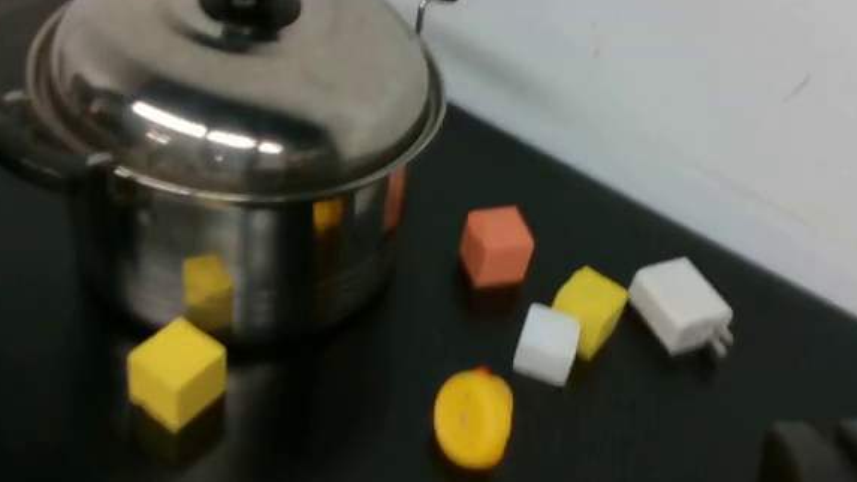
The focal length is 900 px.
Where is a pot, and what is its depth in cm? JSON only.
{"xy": [231, 262], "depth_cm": 48.0}
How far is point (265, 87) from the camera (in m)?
0.447
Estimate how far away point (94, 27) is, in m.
0.448
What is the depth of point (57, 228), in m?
0.567
